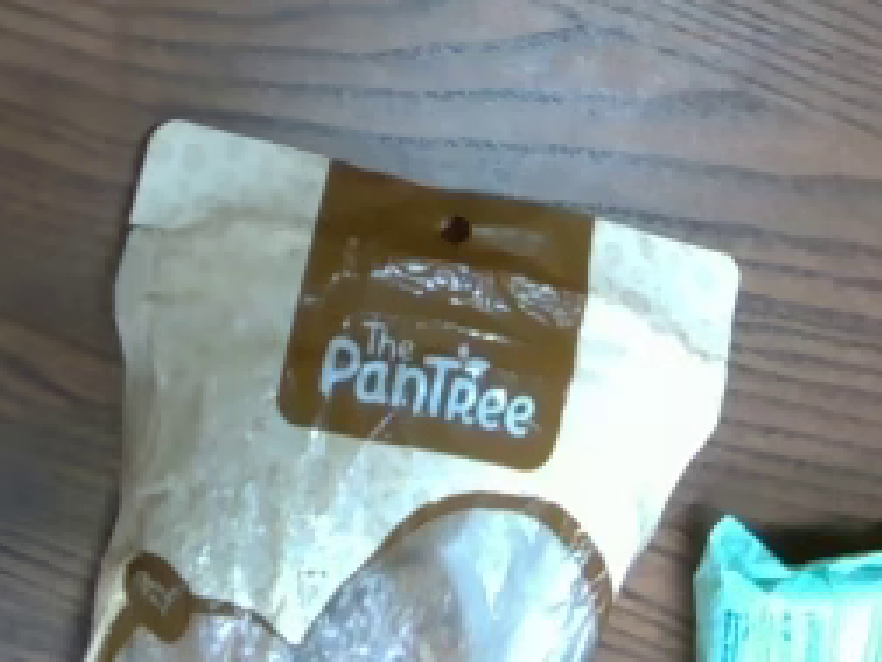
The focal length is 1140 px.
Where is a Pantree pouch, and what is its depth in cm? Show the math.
Position in the image: (428, 359)
Endpoints: (125, 487), (616, 581)
Apparent span = √((616 − 125)² + (581 − 487)²) = 500 px
Actual span ≈ 12.6 cm
Distance = focal length × actual span ÷ apparent span = 1140 × 12.6 ÷ 500 = 28.7 cm
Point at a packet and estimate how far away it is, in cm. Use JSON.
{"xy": [831, 639], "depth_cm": 28.9}
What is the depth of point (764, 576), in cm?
28.9
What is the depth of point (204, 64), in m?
0.288
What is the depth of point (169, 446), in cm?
26.8
